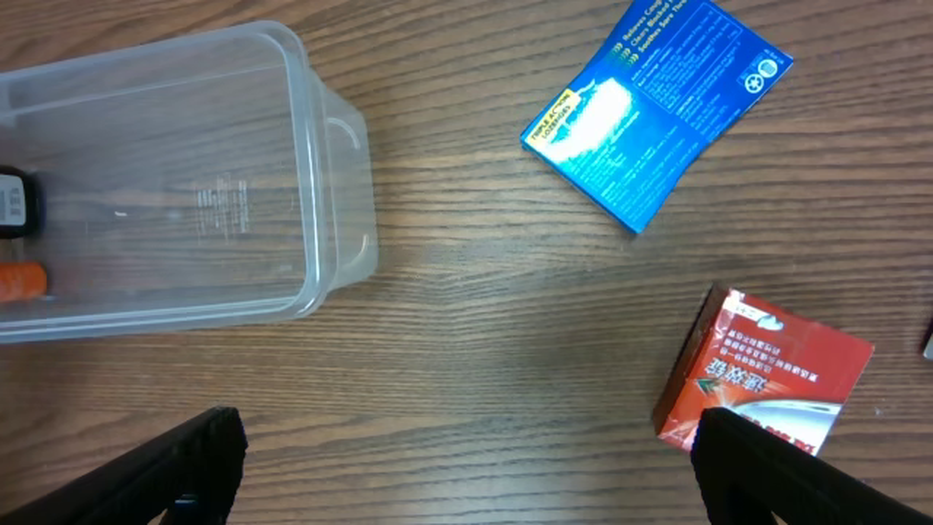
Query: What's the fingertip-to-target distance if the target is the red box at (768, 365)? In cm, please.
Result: 20.1
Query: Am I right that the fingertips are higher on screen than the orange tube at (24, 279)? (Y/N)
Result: N.
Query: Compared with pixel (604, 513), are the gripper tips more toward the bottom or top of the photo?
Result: Top.
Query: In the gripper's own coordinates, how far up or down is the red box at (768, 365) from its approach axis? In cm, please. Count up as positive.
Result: -7.0
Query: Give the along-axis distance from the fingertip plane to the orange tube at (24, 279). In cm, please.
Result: 22.7
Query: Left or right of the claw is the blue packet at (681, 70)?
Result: right
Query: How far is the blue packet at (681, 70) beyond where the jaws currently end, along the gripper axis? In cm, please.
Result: 18.1
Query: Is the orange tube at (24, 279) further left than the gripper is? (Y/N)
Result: Y.
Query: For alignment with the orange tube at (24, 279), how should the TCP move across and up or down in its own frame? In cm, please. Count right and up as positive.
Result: -31.7, -8.1
